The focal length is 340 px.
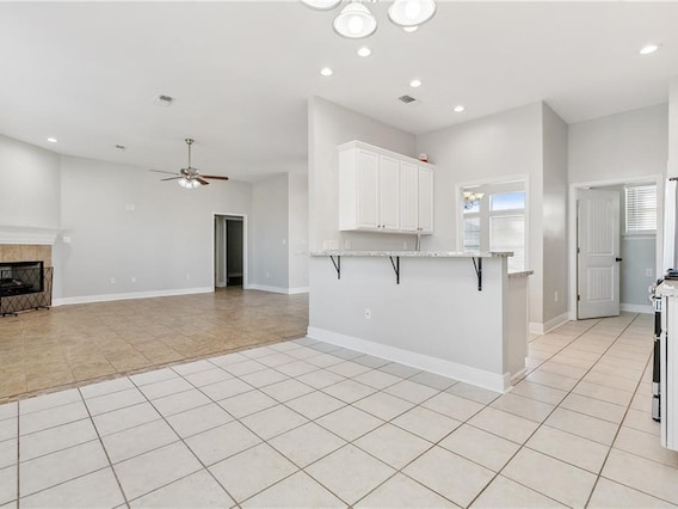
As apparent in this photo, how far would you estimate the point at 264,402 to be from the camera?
8.08ft

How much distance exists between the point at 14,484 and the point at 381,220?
13.0 ft

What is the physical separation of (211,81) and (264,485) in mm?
3880

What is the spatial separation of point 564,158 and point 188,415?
578 cm

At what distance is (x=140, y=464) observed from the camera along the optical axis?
68.9 inches

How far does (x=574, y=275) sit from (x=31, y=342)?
7.37m

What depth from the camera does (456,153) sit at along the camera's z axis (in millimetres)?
5218

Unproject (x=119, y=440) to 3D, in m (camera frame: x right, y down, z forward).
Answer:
(-1.28, 1.08, 1.97)

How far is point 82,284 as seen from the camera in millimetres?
6956

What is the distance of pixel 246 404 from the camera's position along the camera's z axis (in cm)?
243

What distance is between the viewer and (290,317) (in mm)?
5536

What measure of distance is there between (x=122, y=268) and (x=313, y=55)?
21.6ft

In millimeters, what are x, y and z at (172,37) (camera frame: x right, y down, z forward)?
(-1458, -1896, 2964)

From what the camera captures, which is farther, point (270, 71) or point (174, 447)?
point (270, 71)

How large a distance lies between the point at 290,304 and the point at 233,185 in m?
4.15

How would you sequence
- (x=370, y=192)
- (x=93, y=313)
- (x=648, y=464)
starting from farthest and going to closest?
(x=93, y=313)
(x=370, y=192)
(x=648, y=464)

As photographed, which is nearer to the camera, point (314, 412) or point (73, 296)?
point (314, 412)

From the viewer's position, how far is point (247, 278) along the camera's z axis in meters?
9.63

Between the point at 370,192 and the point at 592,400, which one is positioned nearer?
the point at 592,400

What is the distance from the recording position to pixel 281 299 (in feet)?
24.8

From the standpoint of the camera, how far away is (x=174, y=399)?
251 cm

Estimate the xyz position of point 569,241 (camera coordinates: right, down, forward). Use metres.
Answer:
(3.48, -0.19, 5.19)

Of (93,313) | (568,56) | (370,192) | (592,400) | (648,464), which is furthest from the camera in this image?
(93,313)
